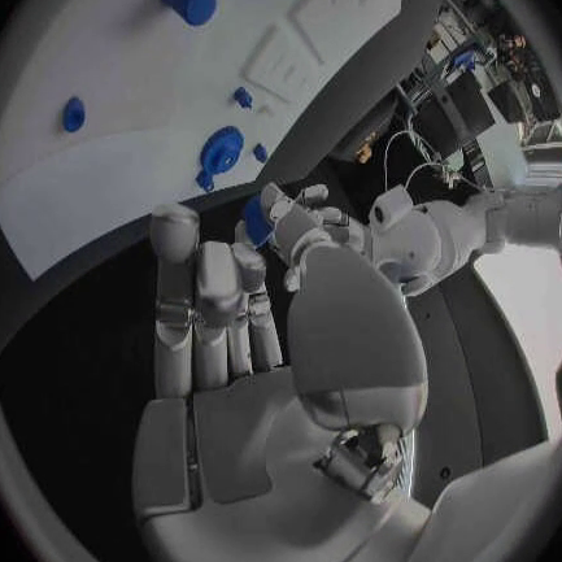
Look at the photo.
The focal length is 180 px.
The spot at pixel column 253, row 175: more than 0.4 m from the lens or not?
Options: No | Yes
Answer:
No
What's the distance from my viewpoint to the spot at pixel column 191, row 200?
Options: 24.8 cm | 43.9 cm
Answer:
24.8 cm
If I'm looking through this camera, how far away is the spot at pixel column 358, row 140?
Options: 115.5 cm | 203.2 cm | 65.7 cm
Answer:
115.5 cm
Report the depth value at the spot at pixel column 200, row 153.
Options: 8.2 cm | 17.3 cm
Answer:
17.3 cm
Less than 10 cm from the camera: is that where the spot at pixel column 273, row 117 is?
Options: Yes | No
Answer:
No
